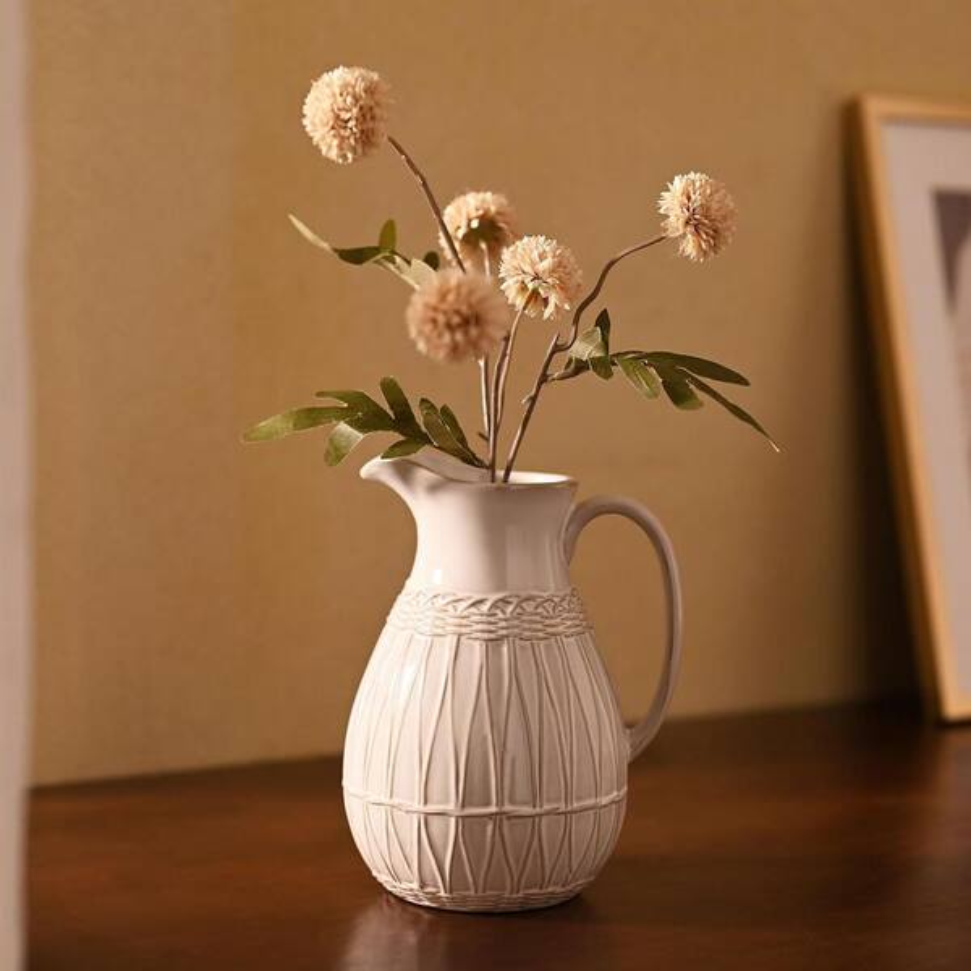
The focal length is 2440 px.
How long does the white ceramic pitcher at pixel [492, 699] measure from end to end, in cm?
It's about 22.1 cm long.

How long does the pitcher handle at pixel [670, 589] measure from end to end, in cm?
It's about 12.9 cm long.

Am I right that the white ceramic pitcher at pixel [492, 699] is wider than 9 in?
no

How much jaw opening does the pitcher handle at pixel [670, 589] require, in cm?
About 6.3 cm across.

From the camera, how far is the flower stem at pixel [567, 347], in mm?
Close to 1255 mm.

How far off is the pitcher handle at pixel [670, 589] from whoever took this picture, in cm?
Around 130.9 cm.

